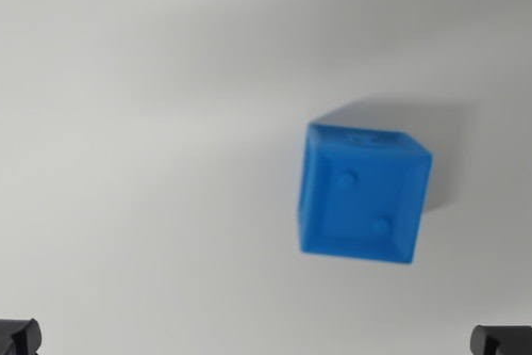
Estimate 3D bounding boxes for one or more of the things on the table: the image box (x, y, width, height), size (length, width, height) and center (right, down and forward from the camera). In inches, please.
1. blue cube: [299, 124, 133, 139]; [2.3, 2.2, 2.2]; [1.8, 0.2, 11.1] in

